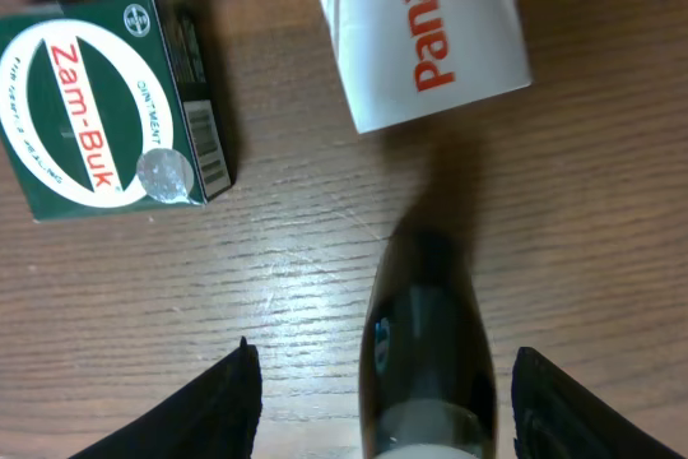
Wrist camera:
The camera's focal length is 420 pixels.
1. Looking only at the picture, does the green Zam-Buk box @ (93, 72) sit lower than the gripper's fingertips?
no
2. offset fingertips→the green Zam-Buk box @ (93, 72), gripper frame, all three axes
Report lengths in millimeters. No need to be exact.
left by 87, up by 63, forward by 56
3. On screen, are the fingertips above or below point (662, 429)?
above
